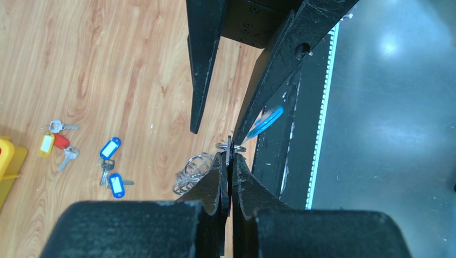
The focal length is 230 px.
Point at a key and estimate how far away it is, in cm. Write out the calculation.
Location: (57, 126)
Opposite edges: (49, 127), (73, 124)
Size in the image = √((73 - 49)² + (127 - 124)²) = 24 px
Real size ≈ 4.5 cm
Depth = focal length · real size / size in the image = 230 · 4.5 / 24 = 43.1 cm
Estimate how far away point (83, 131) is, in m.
0.450
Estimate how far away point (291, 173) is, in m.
0.469
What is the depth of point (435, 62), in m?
0.515
